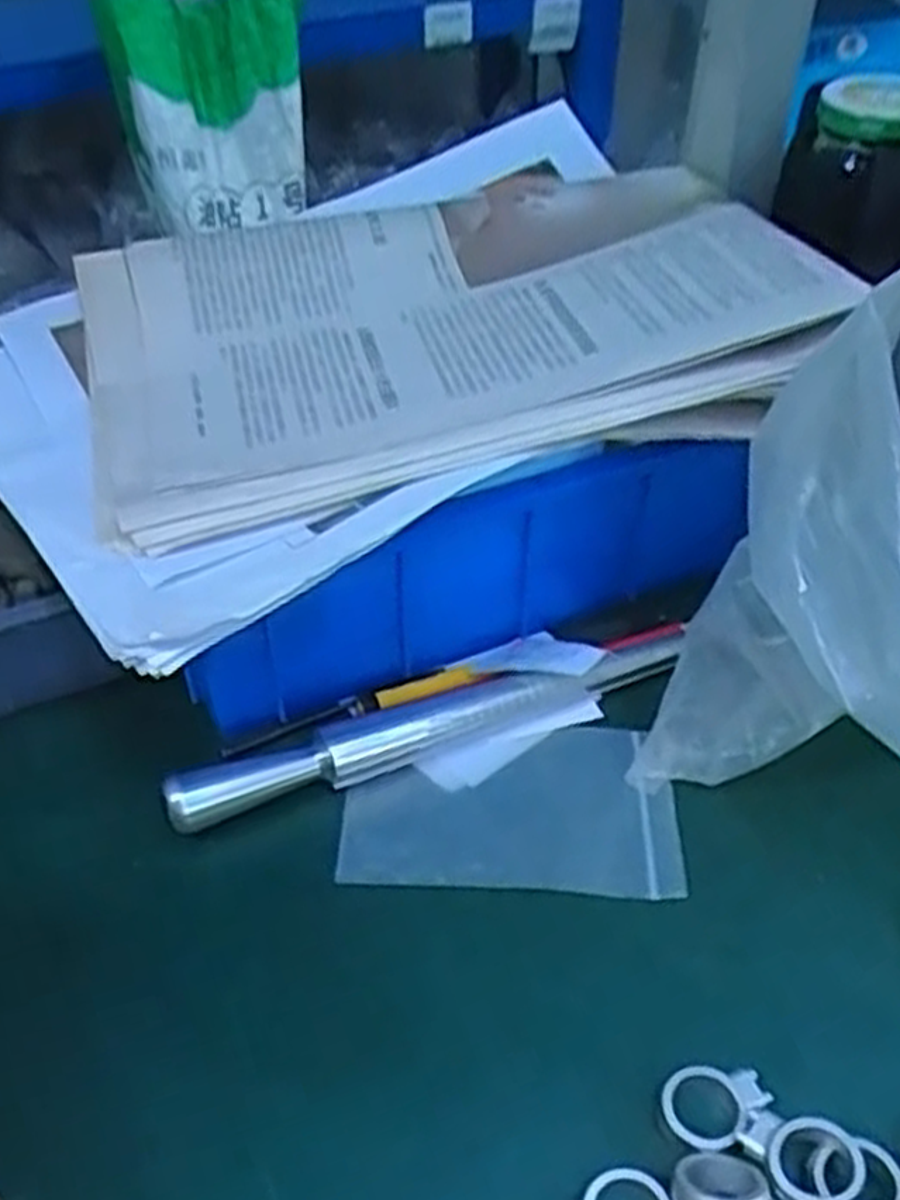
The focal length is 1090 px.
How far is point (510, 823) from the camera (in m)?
0.408
